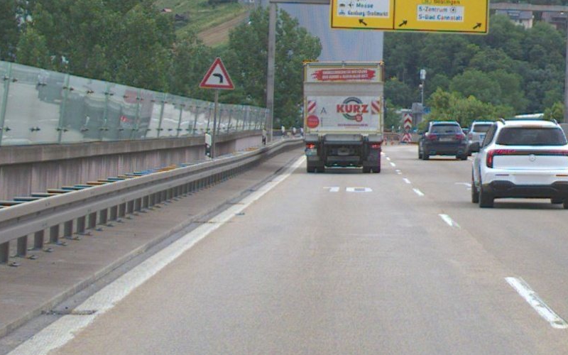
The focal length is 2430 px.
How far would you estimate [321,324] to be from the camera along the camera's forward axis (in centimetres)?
1891

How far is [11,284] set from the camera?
2156cm

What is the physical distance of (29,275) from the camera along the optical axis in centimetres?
2273

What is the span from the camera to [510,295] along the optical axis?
22.4 m

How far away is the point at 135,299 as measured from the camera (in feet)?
70.2

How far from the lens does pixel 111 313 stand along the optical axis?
64.8ft

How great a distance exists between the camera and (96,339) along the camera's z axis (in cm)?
1735

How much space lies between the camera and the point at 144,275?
81.3 ft
